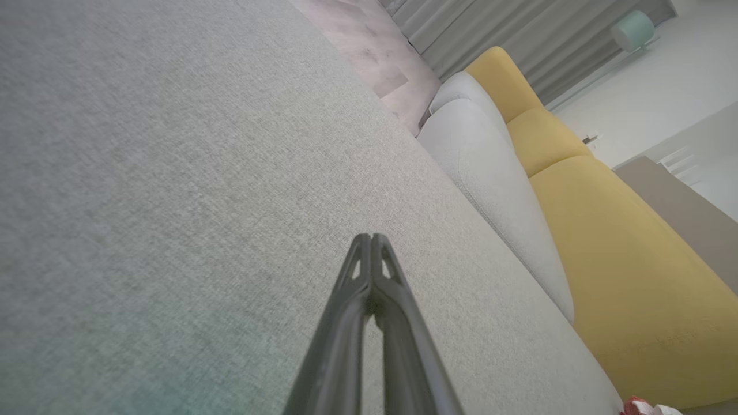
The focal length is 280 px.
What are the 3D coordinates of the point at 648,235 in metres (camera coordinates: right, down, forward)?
(0.866, 0.046, 0.840)

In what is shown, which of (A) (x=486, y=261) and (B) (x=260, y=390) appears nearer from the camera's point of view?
(B) (x=260, y=390)

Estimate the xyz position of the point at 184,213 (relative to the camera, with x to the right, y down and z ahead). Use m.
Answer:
(-0.081, -0.003, 0.123)

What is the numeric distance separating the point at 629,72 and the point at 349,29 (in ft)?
8.13

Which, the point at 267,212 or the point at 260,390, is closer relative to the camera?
the point at 260,390

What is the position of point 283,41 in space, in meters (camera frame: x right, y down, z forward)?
(-0.081, -0.171, 0.265)

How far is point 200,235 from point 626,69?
359.1cm

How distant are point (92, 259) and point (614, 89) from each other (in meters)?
3.31

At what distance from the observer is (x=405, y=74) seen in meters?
2.19

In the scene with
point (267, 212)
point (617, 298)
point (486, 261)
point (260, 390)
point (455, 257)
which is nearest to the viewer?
point (260, 390)

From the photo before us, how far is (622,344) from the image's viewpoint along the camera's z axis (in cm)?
67.6

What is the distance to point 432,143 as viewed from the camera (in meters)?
0.94

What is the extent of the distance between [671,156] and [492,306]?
1969mm

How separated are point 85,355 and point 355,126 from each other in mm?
237

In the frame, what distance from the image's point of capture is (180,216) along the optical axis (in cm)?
12.2

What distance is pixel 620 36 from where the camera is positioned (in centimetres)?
240.3

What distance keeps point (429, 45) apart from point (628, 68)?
1915mm

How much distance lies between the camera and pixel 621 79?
7.699ft

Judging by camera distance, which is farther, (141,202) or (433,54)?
(433,54)

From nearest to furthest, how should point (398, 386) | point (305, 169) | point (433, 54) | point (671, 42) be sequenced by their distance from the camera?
point (398, 386), point (305, 169), point (671, 42), point (433, 54)

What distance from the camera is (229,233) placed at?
0.434ft

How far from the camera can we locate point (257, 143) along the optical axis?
170 mm

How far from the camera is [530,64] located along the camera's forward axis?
3.02 meters
